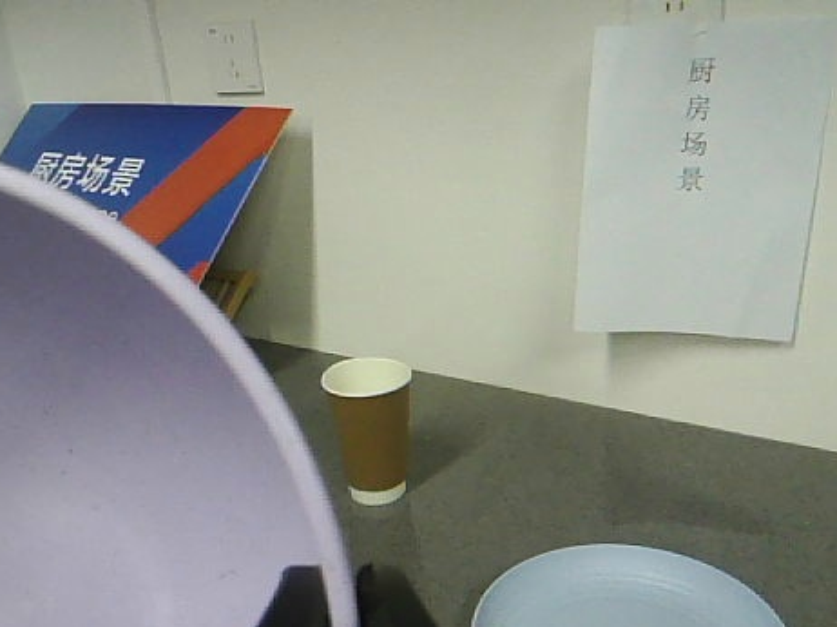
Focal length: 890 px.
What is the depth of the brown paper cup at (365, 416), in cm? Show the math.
True size ≈ 14.7 cm
Edge pixels: (365, 357), (365, 504)
Apparent size = 504 - 357 = 147 px
Depth = focal length × true size / apparent size = 890 × 14.7 / 147 = 89.0 cm
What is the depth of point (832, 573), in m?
0.73
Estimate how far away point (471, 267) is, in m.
1.06
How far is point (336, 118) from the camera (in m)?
1.09
